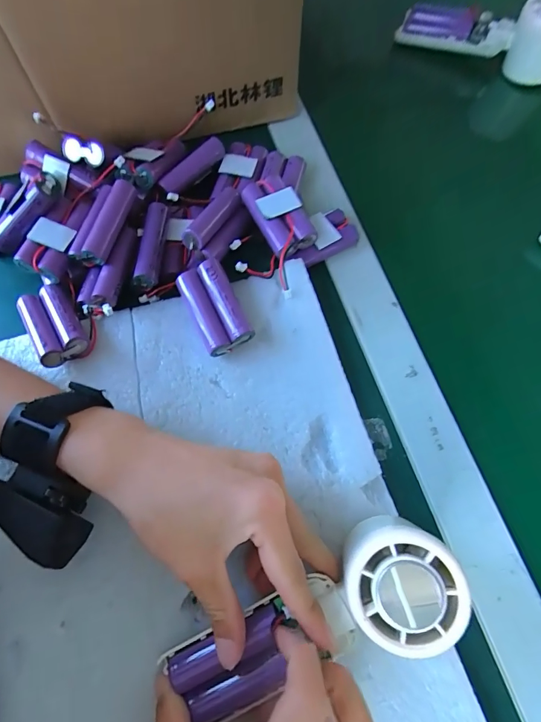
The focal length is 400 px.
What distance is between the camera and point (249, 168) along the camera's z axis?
1.168 feet

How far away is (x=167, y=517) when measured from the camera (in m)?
0.194

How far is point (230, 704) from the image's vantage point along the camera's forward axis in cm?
20.8

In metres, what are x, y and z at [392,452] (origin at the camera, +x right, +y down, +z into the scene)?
(0.084, 0.064, 0.287)

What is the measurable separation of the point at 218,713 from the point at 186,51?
0.525m

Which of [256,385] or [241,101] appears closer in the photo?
[256,385]

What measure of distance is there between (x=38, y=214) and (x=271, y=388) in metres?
0.220

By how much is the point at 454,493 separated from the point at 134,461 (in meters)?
0.210

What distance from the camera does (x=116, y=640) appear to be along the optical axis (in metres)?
0.229

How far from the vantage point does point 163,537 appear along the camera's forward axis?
7.71 inches

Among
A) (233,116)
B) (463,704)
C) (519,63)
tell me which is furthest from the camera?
(519,63)

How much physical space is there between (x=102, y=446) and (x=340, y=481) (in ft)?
0.495

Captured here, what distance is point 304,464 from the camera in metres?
0.272

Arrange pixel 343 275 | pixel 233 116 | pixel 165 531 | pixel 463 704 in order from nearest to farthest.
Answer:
pixel 165 531 → pixel 463 704 → pixel 343 275 → pixel 233 116

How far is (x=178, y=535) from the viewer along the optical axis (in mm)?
195

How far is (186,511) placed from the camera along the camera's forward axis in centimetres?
19.3

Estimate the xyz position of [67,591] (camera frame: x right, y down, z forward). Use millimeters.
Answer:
(-123, 140, 234)

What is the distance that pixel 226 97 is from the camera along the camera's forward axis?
0.356 metres

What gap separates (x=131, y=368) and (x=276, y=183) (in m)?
0.183

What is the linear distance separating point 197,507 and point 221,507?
0.48 inches

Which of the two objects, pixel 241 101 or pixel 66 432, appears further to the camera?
pixel 241 101

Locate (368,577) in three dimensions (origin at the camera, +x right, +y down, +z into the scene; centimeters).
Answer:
(4.7, 10.7, 19.9)

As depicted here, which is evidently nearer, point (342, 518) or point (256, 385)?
point (342, 518)
